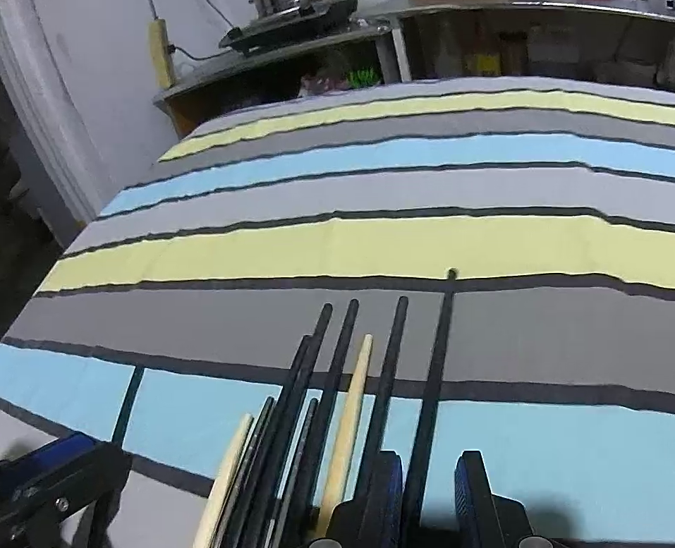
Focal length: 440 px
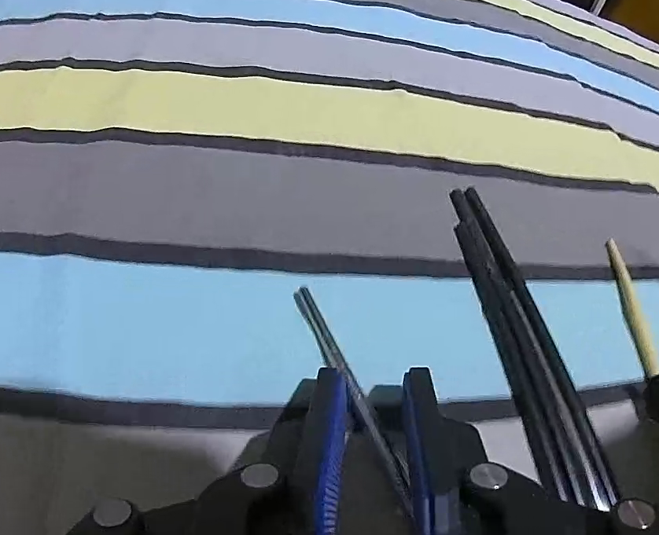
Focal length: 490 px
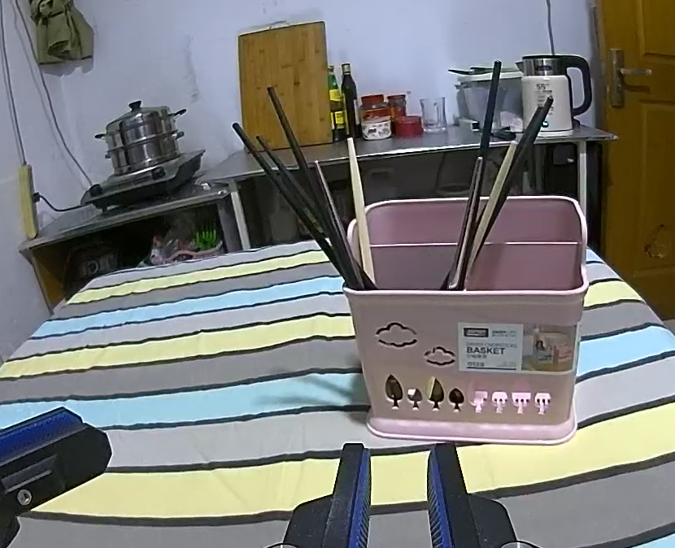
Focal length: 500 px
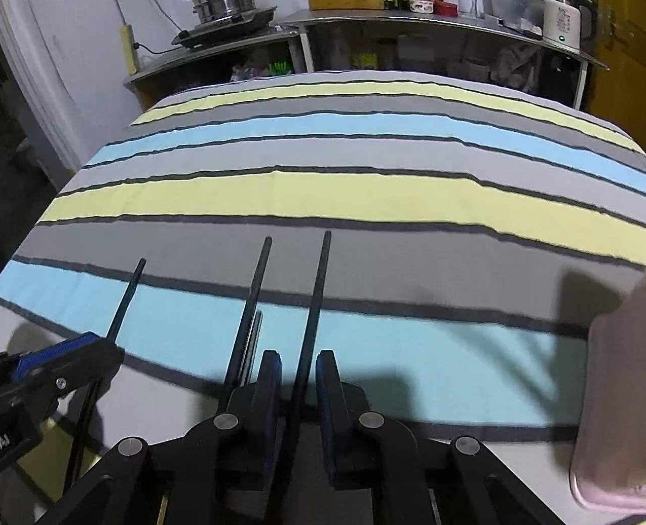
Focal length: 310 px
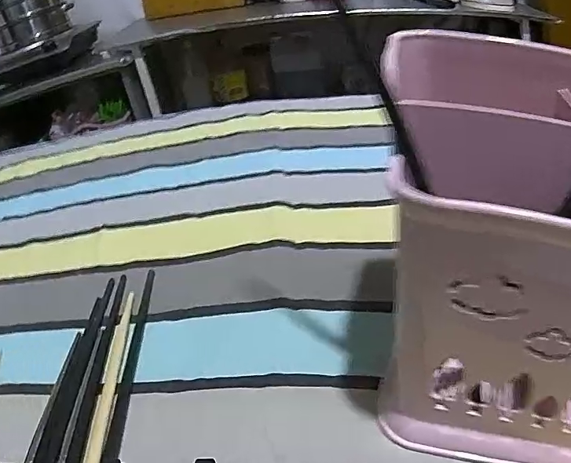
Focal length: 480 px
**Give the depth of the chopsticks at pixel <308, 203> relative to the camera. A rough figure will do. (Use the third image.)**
31 cm

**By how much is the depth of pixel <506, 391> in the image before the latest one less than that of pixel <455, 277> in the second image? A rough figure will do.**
5 cm

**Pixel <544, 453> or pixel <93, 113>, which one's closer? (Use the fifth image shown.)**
pixel <544, 453>

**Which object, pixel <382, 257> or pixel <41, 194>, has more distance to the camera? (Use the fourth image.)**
pixel <41, 194>

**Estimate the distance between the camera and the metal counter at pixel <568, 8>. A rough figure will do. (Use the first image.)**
75 cm

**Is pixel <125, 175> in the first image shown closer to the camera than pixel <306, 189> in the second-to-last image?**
no

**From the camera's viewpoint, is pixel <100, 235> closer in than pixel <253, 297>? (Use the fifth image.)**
no

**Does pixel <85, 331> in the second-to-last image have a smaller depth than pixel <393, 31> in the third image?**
yes

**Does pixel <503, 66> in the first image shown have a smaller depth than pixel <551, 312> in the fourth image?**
no

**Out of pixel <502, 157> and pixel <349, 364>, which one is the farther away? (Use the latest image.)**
pixel <349, 364>

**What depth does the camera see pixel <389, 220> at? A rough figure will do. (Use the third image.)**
37 cm

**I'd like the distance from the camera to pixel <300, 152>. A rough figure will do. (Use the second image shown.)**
18 cm

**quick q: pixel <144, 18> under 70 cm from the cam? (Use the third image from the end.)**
no

